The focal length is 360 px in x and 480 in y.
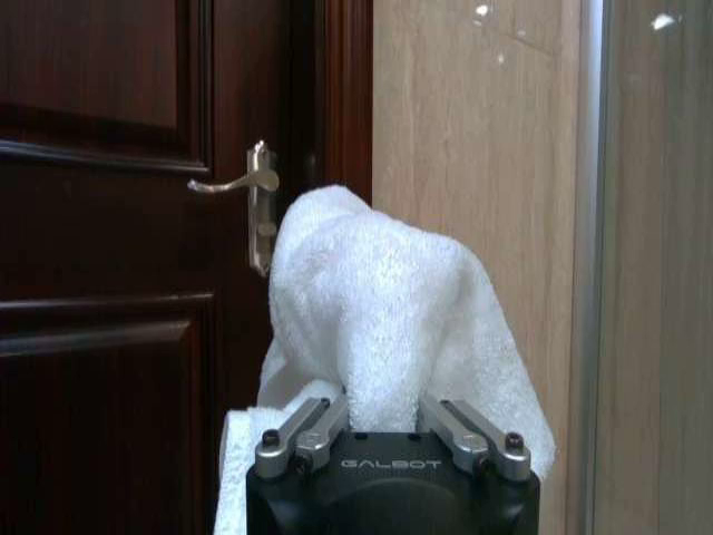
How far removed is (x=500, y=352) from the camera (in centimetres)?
21.2

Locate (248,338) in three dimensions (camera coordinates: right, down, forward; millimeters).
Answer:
(-171, 76, 560)

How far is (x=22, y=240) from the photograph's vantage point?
43.3cm

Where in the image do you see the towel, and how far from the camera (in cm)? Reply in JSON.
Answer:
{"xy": [384, 323], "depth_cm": 17.7}

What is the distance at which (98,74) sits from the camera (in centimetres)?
45.6

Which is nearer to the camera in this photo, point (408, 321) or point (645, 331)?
point (408, 321)

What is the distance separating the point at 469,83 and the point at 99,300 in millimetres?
597

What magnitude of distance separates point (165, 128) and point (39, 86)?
0.434 feet

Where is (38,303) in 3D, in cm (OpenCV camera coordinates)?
(-39.2, 2.8, 44.3)

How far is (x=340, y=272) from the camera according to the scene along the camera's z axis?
19.4 centimetres

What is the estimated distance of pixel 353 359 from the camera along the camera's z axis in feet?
0.577

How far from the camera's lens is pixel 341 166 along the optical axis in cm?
49.2

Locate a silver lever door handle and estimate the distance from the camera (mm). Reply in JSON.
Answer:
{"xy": [247, 184], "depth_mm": 520}

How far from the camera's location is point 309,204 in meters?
0.234

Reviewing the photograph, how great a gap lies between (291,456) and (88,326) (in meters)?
0.462

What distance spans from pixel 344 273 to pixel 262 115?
1.381ft

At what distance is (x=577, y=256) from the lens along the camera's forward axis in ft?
2.432

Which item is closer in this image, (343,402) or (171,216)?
(343,402)

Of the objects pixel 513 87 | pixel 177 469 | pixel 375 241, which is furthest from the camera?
pixel 513 87
